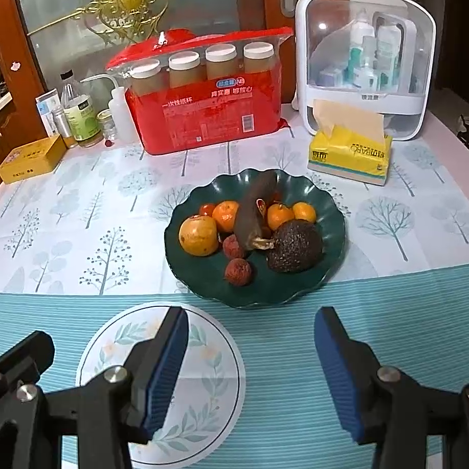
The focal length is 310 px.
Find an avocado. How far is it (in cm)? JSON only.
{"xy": [294, 245], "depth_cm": 35.1}
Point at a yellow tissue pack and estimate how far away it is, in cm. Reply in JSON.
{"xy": [352, 156], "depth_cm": 47.1}
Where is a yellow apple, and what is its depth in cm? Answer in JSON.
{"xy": [198, 233], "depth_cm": 38.1}
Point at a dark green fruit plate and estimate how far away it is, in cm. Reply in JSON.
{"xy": [282, 287], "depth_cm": 36.6}
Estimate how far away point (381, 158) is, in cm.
45.6
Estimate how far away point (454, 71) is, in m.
2.302
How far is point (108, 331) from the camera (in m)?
0.350
